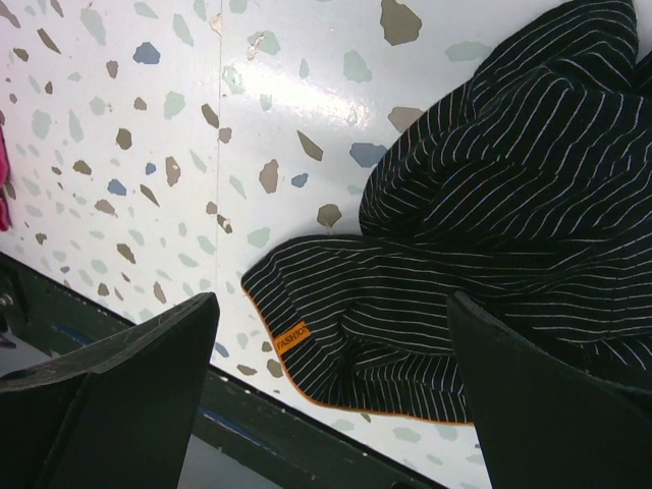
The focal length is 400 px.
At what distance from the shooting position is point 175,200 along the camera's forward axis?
260mm

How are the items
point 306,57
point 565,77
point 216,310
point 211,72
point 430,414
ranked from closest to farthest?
point 565,77 → point 216,310 → point 306,57 → point 211,72 → point 430,414

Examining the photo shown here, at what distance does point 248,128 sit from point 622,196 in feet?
0.556

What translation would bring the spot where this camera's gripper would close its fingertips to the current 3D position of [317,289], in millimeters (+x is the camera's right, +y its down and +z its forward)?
(-8, 3, 65)

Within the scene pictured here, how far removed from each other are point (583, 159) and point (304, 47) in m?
0.125

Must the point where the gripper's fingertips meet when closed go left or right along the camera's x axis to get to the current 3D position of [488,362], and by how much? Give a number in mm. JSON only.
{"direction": "right", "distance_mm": 44}

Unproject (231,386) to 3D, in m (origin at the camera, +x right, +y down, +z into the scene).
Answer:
(-0.087, 0.115, 0.338)

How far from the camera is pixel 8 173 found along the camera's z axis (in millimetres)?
327

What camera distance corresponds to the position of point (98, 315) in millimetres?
374

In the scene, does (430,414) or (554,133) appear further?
(430,414)

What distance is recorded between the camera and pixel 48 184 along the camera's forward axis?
311 millimetres

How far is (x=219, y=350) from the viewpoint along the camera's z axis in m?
0.324

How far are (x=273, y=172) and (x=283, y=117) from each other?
0.103 feet

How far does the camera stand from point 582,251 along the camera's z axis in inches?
5.48

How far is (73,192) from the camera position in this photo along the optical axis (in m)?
0.302

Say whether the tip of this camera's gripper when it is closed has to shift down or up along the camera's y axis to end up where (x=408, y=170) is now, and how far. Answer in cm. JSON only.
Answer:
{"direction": "up", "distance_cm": 5.1}

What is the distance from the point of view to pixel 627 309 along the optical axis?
0.150 metres

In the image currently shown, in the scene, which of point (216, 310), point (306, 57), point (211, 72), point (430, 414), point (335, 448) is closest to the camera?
point (216, 310)

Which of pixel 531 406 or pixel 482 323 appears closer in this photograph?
pixel 531 406

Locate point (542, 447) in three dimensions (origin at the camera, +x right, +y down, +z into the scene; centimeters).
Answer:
(4.3, 4.1, 8.2)

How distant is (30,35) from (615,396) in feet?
1.090

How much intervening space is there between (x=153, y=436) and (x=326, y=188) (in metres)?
0.143

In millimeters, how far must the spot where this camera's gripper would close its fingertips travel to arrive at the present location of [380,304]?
47

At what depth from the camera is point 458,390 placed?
205 mm

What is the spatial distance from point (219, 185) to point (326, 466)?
0.247m

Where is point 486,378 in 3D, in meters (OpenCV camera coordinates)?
(0.043, 0.036, 0.112)

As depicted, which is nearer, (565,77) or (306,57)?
(565,77)
